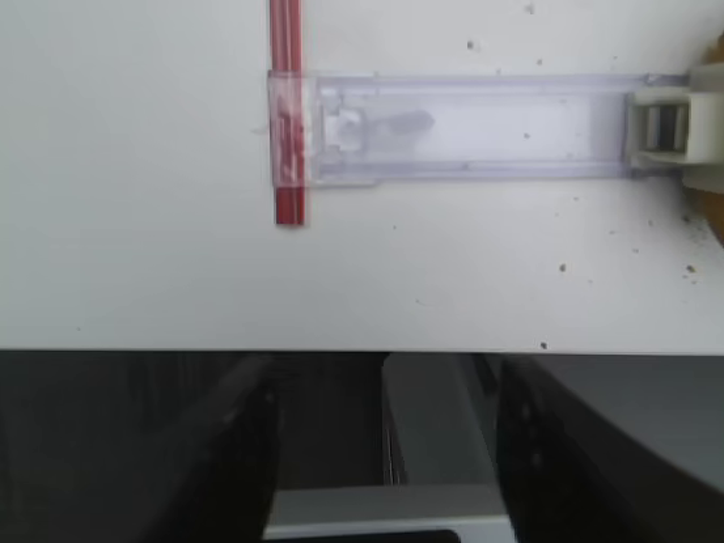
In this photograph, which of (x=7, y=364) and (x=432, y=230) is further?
(x=7, y=364)

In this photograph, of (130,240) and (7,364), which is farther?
(7,364)

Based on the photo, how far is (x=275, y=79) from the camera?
0.717 ft

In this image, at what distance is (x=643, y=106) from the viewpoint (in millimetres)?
205

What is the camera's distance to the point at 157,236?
0.232 metres

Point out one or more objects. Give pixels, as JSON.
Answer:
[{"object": "clear strip holder", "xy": [475, 128]}]

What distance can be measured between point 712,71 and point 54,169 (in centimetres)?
21.8

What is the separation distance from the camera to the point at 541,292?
0.233 meters

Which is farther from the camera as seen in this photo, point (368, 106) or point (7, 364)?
point (7, 364)

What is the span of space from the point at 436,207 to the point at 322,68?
6.2cm

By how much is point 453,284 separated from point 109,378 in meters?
0.722

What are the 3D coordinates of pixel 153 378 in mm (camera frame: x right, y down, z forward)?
(-268, 138, 845)

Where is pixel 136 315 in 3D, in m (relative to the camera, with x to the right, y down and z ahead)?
(-0.082, 0.016, 0.238)

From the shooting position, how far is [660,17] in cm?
21.2

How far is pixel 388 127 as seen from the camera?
221 mm

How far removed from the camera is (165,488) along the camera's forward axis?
76 mm

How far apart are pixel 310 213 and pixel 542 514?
0.152m

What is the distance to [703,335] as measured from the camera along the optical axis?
235mm
